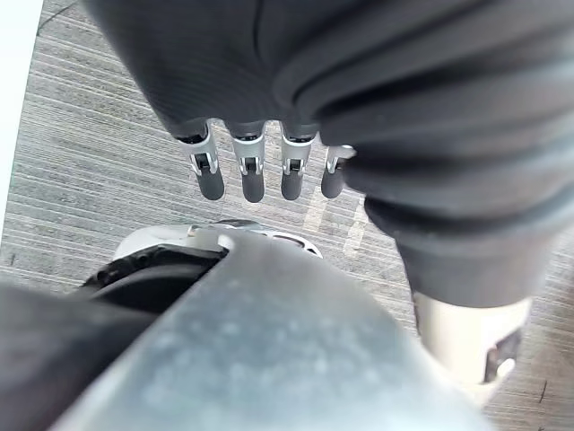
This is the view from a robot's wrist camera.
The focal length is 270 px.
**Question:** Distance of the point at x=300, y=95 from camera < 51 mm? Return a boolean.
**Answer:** false

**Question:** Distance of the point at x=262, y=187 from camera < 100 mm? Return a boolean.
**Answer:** false

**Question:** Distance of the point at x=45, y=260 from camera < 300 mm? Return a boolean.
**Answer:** false

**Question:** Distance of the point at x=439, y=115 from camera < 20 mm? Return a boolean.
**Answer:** false

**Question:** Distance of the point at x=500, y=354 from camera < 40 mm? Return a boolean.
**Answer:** false

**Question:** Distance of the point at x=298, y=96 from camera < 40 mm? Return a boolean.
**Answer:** false

